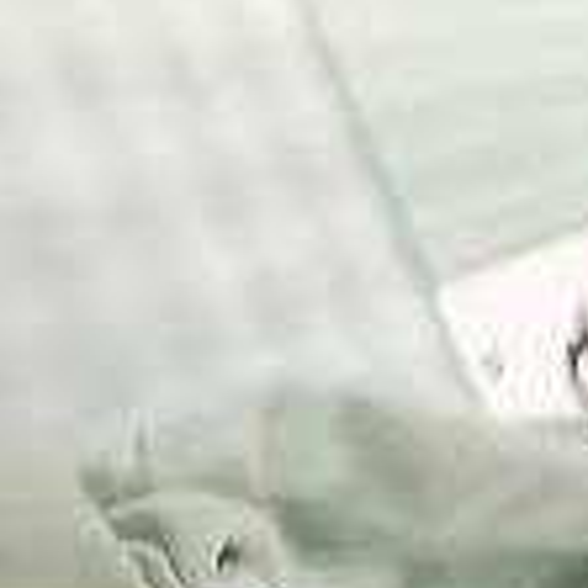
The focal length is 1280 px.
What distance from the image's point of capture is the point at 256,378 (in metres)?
0.74

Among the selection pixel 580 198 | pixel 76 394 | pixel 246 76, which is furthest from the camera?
pixel 580 198

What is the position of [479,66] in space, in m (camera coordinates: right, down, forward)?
(0.146, -0.180, 1.049)

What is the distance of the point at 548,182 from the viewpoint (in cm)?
106.1

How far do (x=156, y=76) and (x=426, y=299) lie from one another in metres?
0.25

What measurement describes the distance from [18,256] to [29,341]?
46 mm

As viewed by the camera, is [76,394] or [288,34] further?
[288,34]

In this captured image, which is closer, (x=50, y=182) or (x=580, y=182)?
(x=50, y=182)

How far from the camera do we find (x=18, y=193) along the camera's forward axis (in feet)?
2.17

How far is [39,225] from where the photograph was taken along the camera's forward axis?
26.14 inches

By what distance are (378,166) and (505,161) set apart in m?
0.16

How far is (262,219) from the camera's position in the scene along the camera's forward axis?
2.610 ft

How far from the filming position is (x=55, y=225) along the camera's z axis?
672 mm

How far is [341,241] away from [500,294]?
161 millimetres

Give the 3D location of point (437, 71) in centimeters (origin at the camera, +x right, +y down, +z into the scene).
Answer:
(10.8, -16.8, 100.0)

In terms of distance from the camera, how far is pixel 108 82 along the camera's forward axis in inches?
28.92

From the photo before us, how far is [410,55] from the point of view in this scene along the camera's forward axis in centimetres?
98.2

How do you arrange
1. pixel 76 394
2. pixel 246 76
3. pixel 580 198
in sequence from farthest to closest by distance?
1. pixel 580 198
2. pixel 246 76
3. pixel 76 394

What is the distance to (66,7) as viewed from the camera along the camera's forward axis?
28.73 inches

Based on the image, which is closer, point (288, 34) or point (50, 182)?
point (50, 182)

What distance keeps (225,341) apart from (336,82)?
249mm

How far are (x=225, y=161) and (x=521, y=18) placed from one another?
0.44 metres

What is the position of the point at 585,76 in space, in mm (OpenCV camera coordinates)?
(257, -191, 1178)
